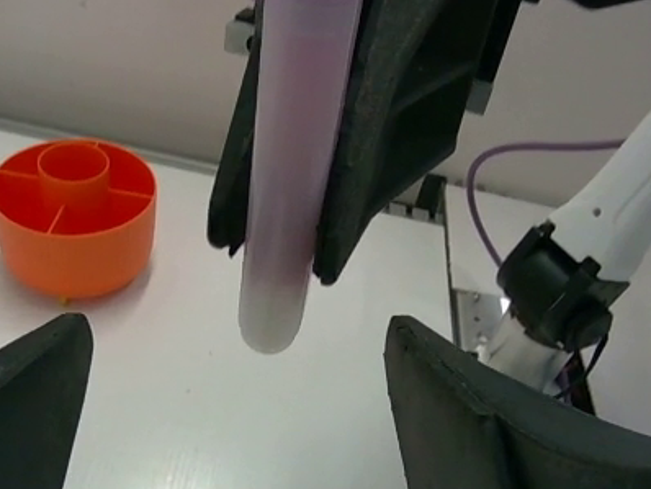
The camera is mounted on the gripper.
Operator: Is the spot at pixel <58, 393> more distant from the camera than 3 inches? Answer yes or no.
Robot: yes
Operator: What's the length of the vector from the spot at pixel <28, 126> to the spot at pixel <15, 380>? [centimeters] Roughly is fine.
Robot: 78 centimeters
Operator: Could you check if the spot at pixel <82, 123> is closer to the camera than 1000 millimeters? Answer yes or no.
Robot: yes
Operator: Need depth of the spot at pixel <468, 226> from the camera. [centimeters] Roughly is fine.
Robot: 79 centimeters
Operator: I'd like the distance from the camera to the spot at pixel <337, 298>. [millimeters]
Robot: 655 millimeters
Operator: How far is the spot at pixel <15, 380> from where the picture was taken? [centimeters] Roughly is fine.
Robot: 10 centimeters
